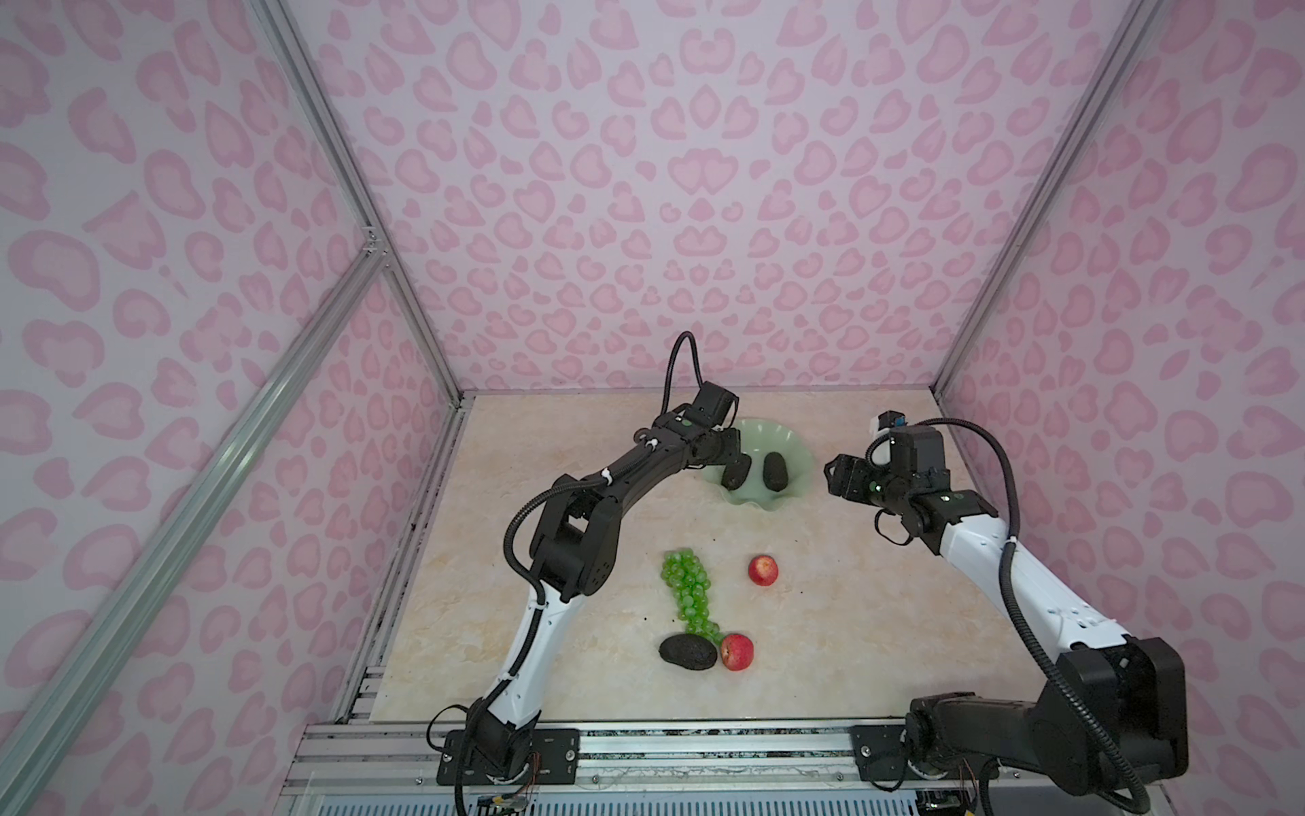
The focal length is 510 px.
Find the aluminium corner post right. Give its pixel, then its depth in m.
(1038, 202), 0.891 m
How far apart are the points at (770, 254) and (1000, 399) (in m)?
0.572
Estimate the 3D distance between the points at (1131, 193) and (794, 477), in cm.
68.2
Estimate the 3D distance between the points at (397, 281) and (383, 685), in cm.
73.5
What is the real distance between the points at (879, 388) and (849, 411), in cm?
11.8
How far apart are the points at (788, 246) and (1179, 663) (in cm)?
82.3
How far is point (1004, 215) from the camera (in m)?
0.939
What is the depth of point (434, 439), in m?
1.201
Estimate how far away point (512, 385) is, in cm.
126.3
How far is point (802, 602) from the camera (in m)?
0.903
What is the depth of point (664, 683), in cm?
82.0
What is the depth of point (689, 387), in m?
1.263
